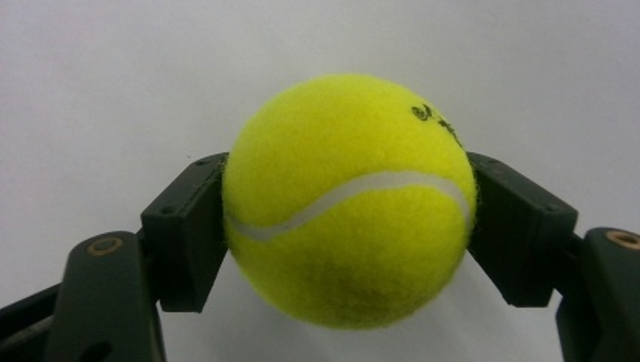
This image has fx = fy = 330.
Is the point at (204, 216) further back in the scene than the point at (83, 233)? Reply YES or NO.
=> NO
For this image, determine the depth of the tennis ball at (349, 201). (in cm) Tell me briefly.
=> The distance from the camera to the tennis ball at (349, 201) is 6 centimetres.
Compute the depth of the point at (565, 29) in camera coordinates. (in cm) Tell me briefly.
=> Looking through the camera, the point at (565, 29) is about 13 centimetres away.
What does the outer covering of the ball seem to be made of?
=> fuzzy felt
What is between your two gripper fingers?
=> a yellow tennis ball
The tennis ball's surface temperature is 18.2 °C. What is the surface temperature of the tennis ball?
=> The tennis ball's surface temperature is 18.2 °C.
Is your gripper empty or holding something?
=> holding something
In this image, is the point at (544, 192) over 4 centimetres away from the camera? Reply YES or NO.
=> YES
